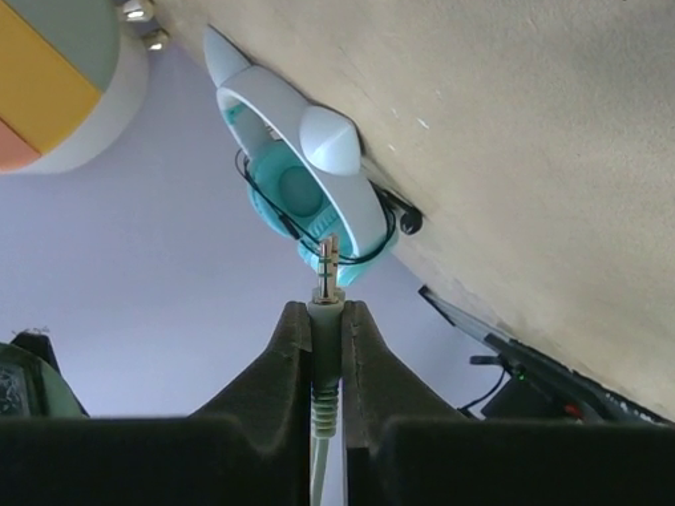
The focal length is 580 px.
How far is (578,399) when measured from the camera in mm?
443

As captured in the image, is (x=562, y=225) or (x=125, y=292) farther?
(x=125, y=292)

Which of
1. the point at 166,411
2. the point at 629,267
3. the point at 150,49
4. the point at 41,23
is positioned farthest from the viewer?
the point at 166,411

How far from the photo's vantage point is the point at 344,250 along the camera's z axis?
1.409 feet

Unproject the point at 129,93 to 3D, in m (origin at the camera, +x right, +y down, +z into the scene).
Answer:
(-0.224, -0.171, 0.617)

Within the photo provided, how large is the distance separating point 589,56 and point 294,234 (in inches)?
13.33

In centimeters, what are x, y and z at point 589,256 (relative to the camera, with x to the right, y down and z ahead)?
(9.6, 0.2, 21.9)

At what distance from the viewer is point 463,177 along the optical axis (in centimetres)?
25.9

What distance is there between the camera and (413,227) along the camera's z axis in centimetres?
39.5

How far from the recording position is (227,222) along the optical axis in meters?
0.76

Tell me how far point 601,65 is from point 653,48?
1.6 centimetres

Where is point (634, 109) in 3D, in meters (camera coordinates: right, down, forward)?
(0.065, -0.031, 0.126)

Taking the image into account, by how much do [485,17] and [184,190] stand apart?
0.64 m

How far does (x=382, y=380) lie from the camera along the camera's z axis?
0.09m

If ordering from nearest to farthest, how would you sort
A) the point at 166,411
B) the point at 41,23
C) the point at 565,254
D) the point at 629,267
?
the point at 629,267
the point at 565,254
the point at 41,23
the point at 166,411

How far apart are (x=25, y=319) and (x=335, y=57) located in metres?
0.64

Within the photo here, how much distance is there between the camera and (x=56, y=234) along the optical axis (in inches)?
28.47

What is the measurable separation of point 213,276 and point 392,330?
0.26 m

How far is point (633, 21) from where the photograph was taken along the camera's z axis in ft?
0.34

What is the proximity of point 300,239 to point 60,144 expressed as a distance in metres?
0.26

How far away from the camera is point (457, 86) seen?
185 mm

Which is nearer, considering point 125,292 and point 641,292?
point 641,292

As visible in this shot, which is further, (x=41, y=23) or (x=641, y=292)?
(x=41, y=23)
